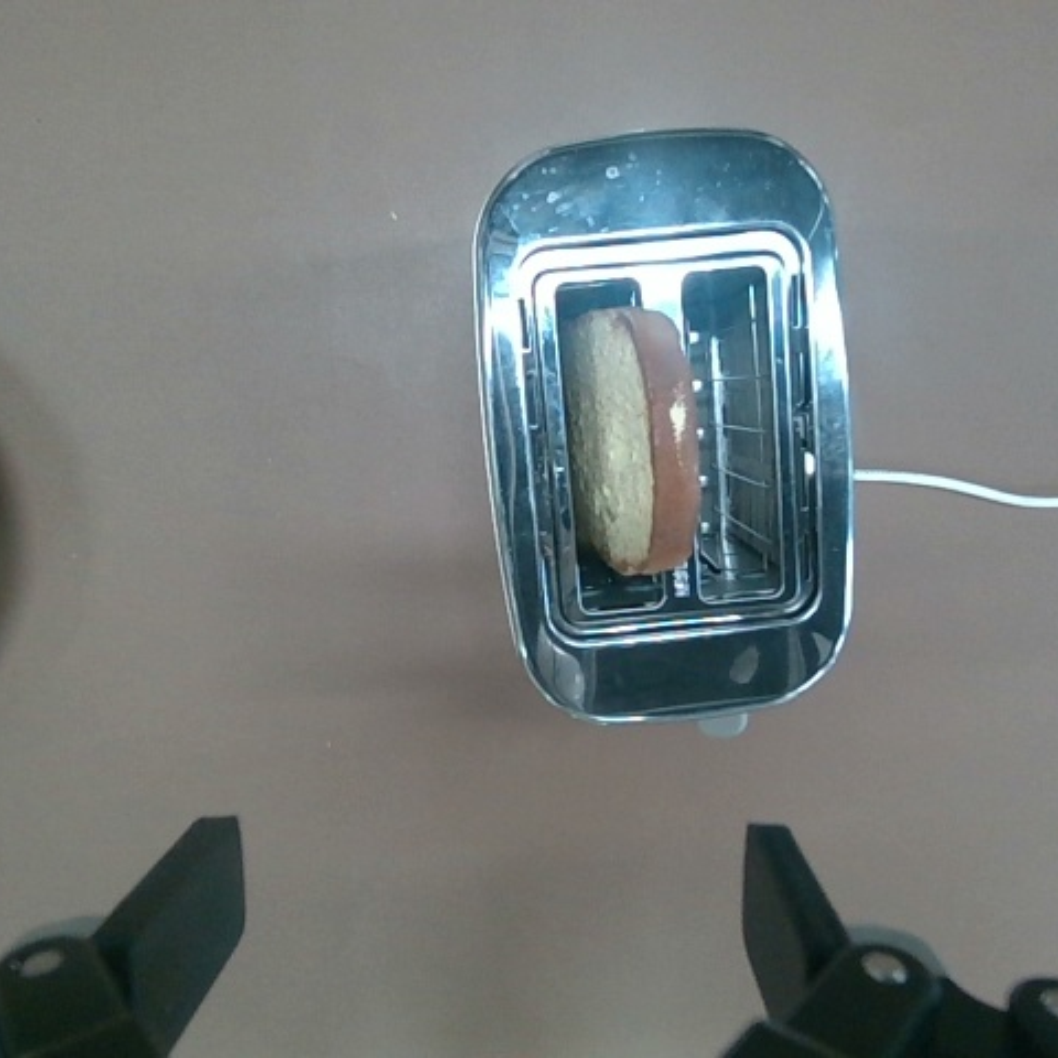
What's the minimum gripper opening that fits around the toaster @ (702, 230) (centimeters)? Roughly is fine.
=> 15 centimeters
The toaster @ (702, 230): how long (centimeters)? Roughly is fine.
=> 25 centimeters
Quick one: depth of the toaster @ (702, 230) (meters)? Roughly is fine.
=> 0.35 meters
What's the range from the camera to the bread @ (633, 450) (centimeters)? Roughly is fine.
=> 33 centimeters
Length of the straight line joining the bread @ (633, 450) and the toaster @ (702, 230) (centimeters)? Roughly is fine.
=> 10 centimeters
